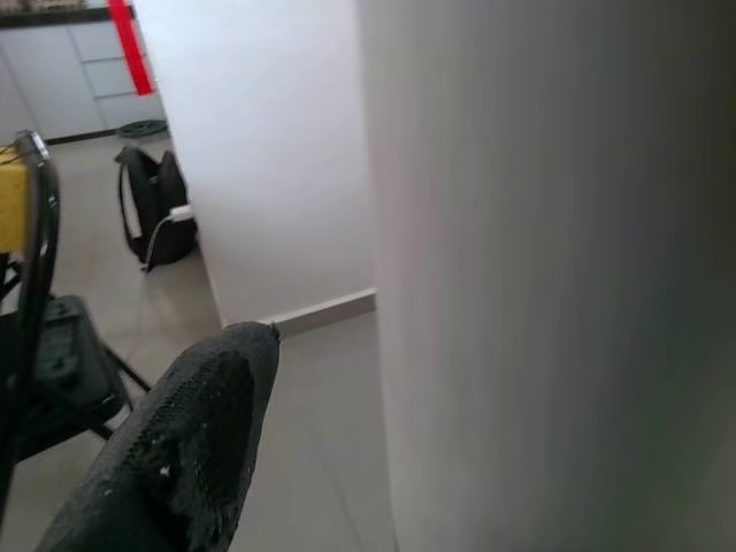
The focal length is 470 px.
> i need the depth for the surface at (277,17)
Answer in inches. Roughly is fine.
34
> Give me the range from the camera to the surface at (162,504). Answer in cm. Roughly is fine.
6
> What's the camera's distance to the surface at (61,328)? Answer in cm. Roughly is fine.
85
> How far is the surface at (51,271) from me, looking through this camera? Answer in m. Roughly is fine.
0.53
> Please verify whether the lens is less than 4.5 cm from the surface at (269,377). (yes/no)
no
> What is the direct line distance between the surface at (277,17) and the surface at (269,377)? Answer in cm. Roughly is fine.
93
